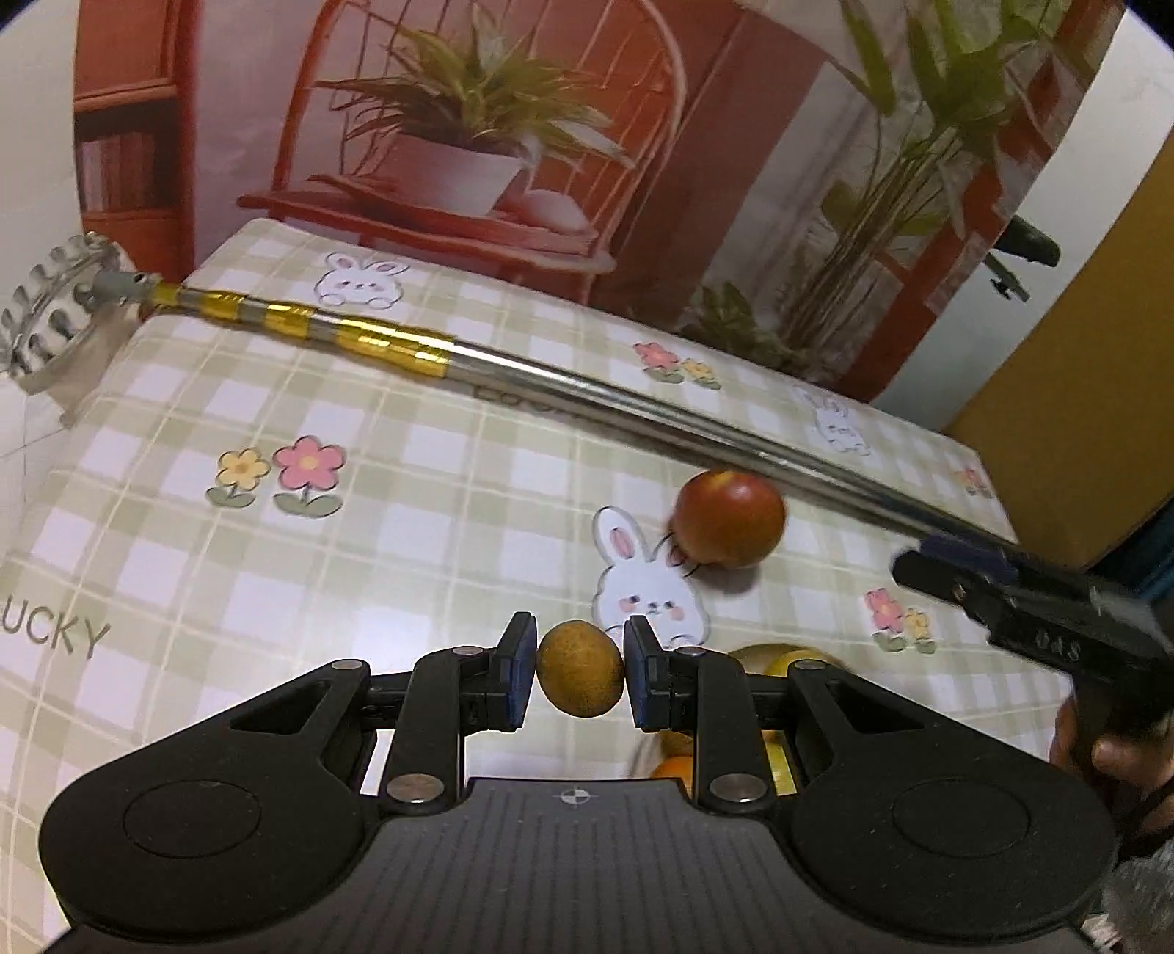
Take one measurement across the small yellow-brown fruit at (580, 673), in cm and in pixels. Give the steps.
True size ≈ 2.6 cm
Edges: (580, 620), (580, 718)
Apparent size = 718 − 620 = 98 px
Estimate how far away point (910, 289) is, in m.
0.64
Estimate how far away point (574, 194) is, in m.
0.55
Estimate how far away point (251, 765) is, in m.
0.06
